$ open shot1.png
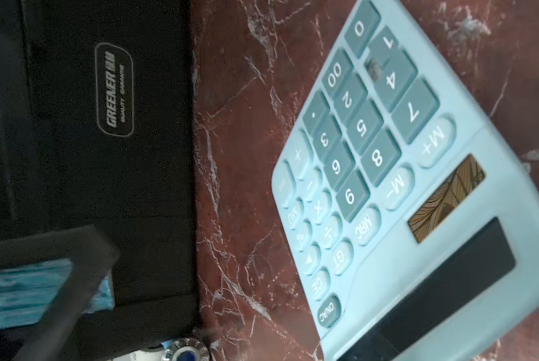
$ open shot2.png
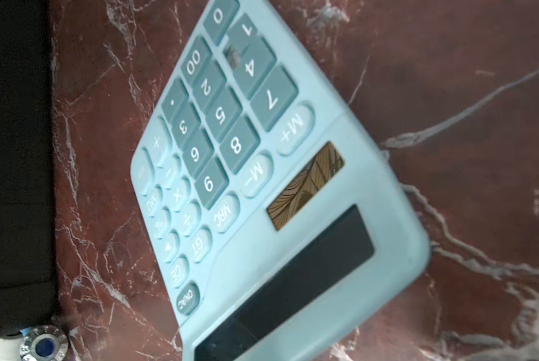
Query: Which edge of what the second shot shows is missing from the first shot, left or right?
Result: right
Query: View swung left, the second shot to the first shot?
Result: yes
